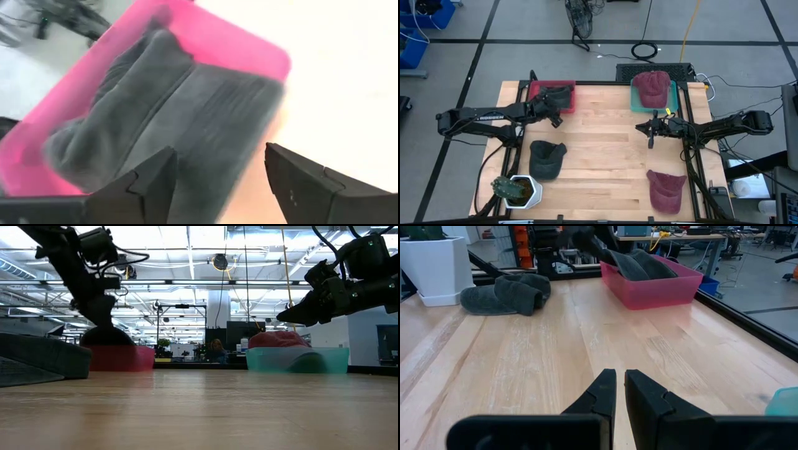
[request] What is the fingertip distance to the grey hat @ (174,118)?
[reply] 6.2 cm
